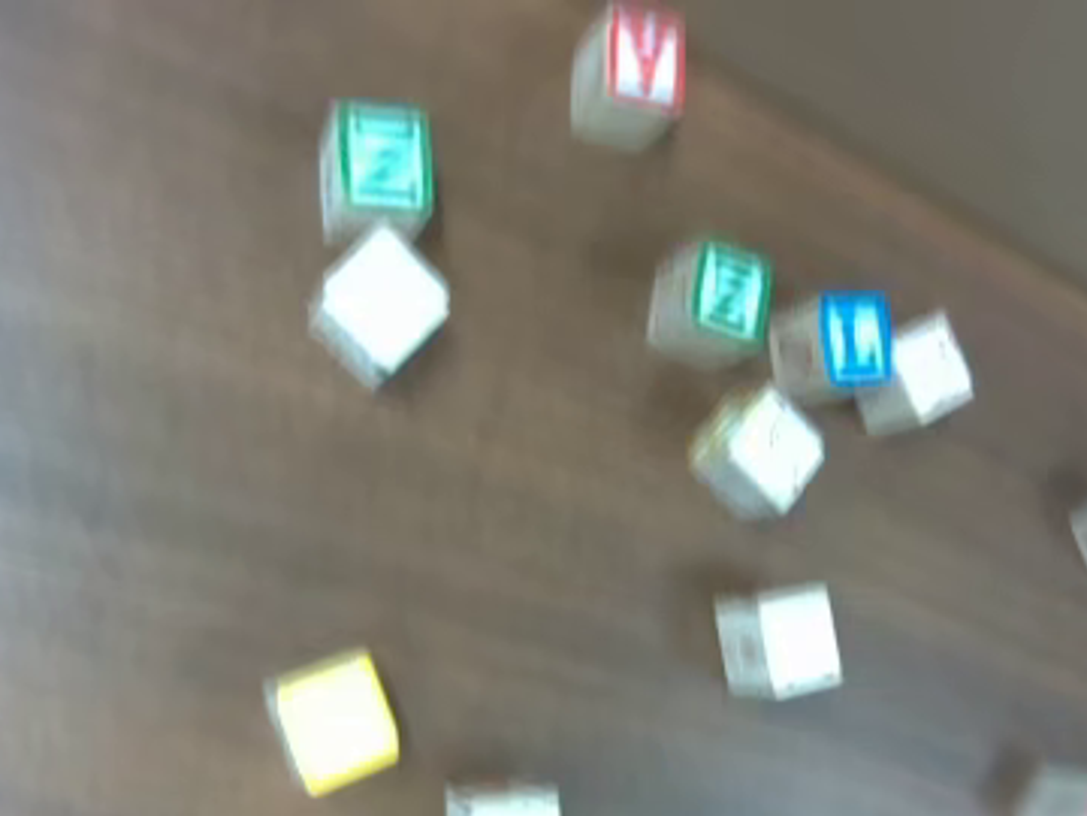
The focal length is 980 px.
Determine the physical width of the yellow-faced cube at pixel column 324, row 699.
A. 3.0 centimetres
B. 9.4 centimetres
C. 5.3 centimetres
A.
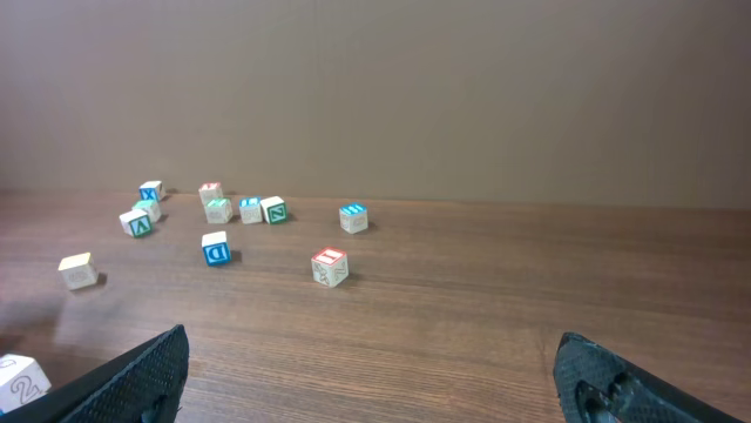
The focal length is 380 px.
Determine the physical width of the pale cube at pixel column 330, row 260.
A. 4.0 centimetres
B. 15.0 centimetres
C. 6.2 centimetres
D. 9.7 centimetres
A.
